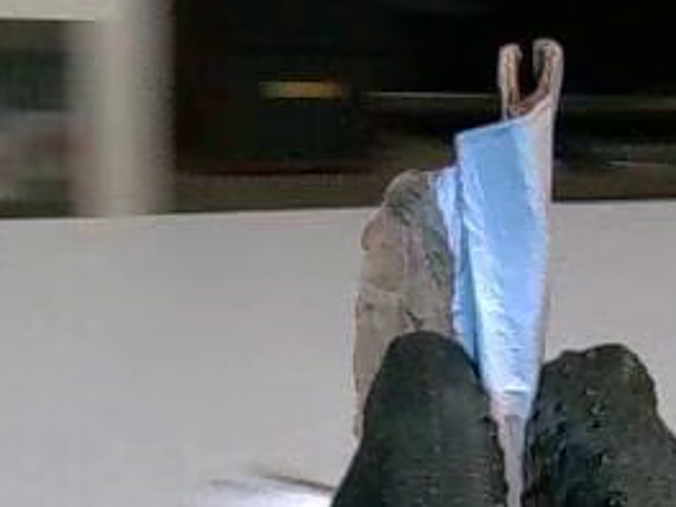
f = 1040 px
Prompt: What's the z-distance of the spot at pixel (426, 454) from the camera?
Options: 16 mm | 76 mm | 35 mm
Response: 76 mm

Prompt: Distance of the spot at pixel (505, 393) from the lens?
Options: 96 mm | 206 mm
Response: 96 mm

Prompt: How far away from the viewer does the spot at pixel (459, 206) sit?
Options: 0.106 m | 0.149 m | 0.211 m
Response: 0.106 m

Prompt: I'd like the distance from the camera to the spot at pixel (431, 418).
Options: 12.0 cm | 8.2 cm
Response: 8.2 cm

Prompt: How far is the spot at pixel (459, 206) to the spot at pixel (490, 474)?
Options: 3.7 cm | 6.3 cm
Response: 3.7 cm

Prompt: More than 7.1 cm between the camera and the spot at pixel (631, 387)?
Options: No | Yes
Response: Yes

